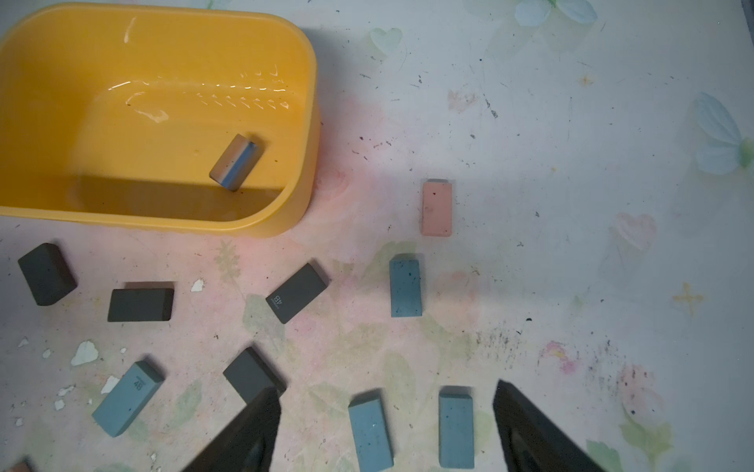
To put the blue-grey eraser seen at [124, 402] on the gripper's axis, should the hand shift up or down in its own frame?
Down.
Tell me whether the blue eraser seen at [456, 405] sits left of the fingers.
No.
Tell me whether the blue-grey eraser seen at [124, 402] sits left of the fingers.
Yes.
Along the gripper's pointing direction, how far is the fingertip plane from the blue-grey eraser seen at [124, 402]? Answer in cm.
6.6 centimeters.
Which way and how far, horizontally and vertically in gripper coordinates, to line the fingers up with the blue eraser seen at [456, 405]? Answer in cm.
5.8 centimeters to the right and 10.6 centimeters down.
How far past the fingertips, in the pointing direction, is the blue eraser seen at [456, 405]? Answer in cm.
6.8 centimeters.
